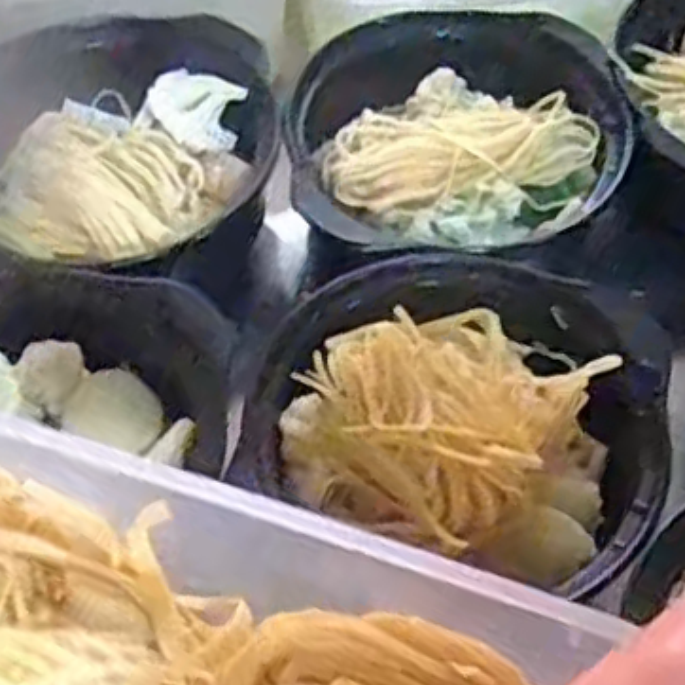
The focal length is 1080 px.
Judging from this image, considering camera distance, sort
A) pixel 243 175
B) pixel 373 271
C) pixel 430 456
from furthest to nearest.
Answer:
pixel 243 175
pixel 373 271
pixel 430 456

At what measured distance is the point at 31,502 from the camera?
34.6 centimetres

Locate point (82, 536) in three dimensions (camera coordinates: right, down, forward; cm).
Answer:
(-8.4, 6.2, 34.7)

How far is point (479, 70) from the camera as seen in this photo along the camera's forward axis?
24.63 inches

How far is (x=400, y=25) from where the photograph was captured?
0.627 metres

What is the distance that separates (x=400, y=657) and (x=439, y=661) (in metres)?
0.011

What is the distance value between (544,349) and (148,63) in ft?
0.931

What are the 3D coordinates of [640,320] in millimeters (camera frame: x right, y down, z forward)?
(145, -11, 526)

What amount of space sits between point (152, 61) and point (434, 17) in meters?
0.165

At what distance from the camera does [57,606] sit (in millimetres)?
336

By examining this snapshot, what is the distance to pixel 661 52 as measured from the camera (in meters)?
0.619

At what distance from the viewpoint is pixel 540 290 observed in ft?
1.708

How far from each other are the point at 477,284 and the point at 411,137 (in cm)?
8.9

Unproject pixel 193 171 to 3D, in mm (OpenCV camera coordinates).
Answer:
(-81, -93, 588)

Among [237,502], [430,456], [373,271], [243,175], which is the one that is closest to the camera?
[237,502]

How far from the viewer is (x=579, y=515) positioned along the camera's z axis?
476mm

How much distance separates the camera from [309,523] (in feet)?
1.010

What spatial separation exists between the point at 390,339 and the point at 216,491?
0.567ft

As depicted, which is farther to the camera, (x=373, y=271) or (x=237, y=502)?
(x=373, y=271)

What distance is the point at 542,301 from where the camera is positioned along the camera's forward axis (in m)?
0.522

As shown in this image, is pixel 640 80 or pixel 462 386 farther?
pixel 640 80

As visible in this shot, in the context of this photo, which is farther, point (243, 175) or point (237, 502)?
point (243, 175)

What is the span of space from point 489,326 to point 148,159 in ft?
0.681
